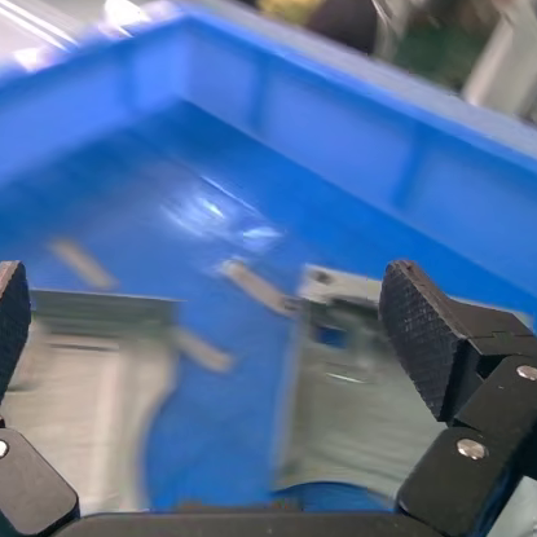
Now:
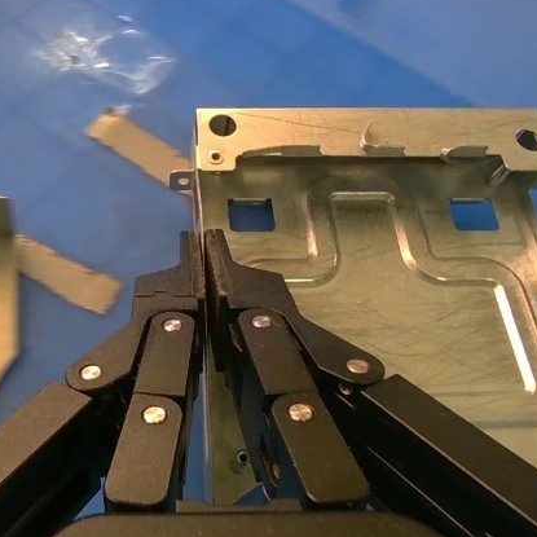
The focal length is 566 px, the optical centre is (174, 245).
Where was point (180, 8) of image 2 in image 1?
[291, 198]
